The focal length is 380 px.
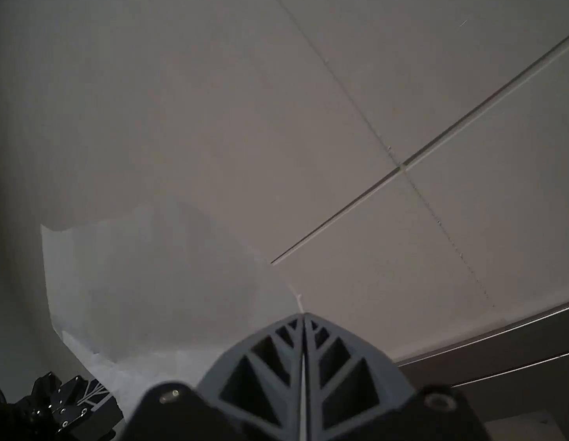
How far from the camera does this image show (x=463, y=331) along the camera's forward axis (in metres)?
0.245

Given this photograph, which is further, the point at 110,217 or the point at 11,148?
the point at 11,148

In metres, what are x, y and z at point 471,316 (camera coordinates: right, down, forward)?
(0.123, 0.063, 0.239)

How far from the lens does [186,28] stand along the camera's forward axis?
33.4cm

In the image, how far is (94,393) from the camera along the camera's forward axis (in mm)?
303

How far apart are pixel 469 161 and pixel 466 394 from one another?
16.3cm

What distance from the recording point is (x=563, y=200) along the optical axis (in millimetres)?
185

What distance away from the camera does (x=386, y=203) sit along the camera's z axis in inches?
10.08

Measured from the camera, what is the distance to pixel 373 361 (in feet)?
0.301

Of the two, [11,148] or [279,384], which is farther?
[11,148]

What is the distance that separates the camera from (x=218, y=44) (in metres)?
0.315

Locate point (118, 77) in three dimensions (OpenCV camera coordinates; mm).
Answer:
(-194, -166, 432)

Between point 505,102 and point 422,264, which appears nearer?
point 505,102

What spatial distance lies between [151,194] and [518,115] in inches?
15.27

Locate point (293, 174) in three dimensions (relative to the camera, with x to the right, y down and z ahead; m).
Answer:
(0.007, -0.037, 0.302)

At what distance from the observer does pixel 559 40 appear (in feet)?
0.543

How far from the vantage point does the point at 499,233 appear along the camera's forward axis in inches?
8.39

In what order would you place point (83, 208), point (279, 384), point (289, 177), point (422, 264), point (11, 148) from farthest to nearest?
1. point (11, 148)
2. point (83, 208)
3. point (289, 177)
4. point (422, 264)
5. point (279, 384)

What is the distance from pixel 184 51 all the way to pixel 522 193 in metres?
0.305

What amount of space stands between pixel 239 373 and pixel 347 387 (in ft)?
0.087

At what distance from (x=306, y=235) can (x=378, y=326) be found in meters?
0.092

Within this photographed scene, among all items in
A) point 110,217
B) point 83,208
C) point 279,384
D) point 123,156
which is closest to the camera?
point 279,384

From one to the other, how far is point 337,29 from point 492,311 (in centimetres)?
20.8
